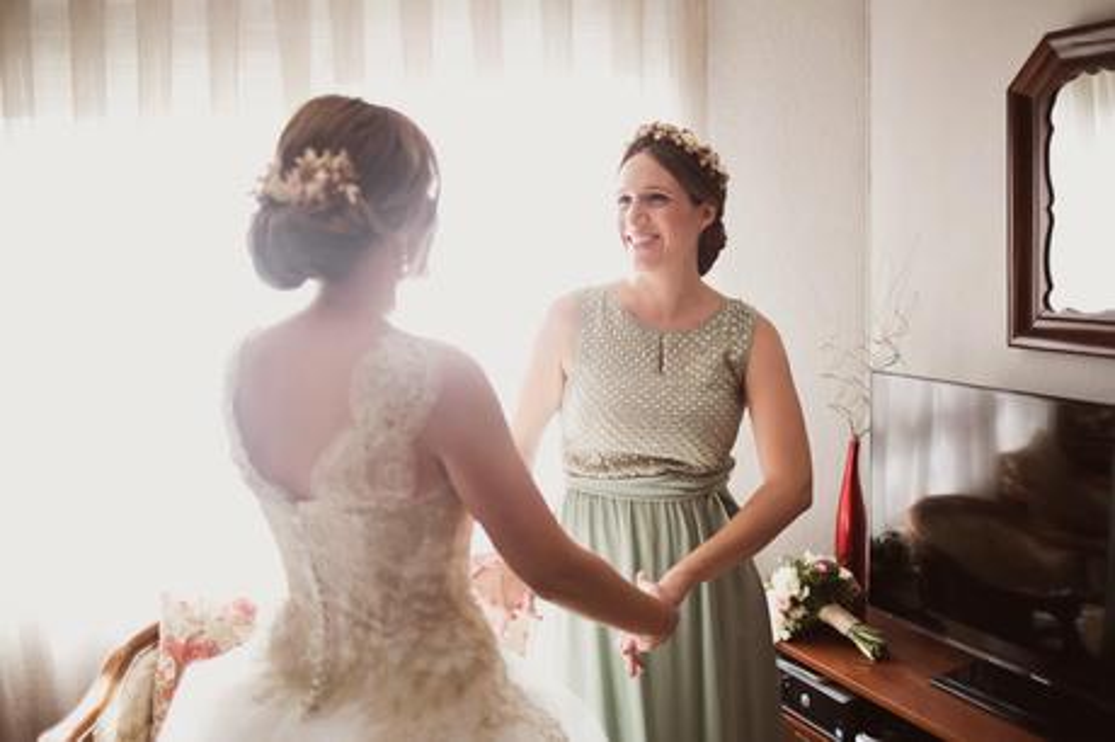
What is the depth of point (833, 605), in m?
2.488
